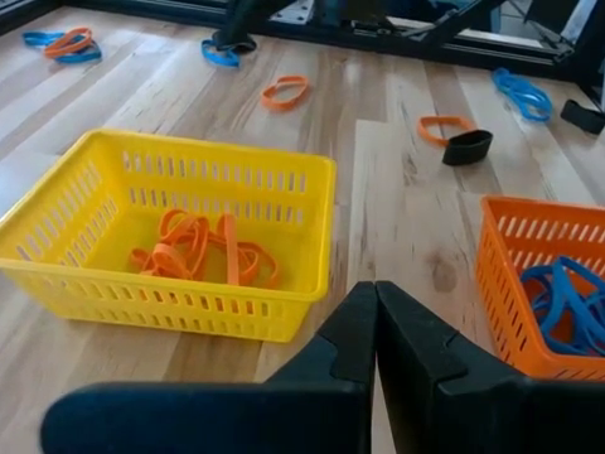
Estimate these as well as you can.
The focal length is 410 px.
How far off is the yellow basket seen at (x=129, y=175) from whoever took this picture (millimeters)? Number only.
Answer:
261
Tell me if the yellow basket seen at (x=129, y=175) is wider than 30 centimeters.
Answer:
No
